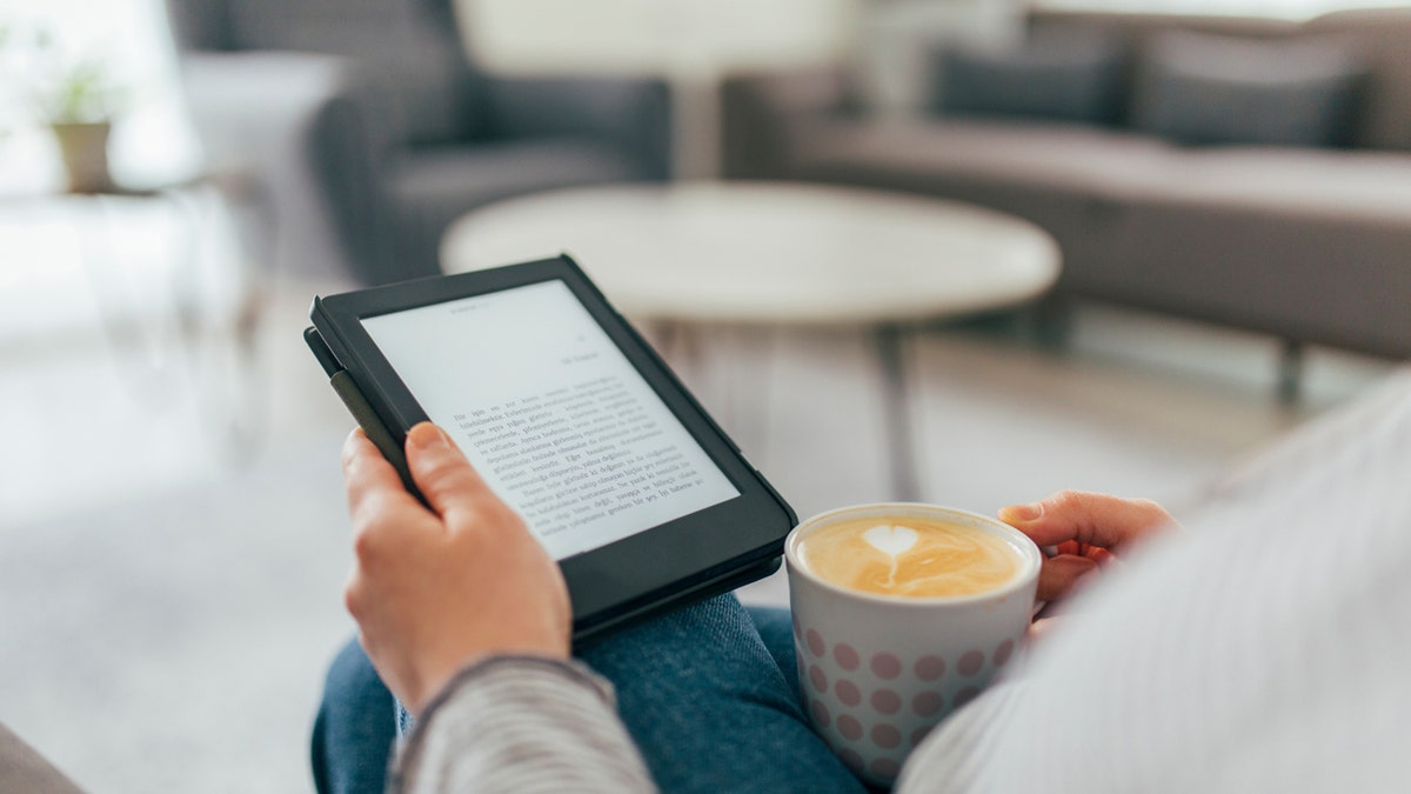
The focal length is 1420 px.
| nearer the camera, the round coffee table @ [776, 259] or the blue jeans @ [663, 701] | The blue jeans |
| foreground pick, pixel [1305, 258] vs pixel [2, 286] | Pixel [1305, 258] |
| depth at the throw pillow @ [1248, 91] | 272 centimetres |
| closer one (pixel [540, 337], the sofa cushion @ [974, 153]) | Pixel [540, 337] |
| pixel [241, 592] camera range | 175 centimetres |
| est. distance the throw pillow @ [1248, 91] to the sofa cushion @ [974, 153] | 53 centimetres |
